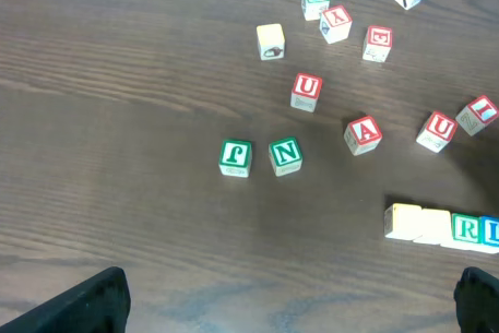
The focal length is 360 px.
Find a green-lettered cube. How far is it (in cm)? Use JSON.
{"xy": [237, 151], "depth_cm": 37.5}
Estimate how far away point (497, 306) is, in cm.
7.6
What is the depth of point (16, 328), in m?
0.064
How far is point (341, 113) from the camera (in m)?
0.433
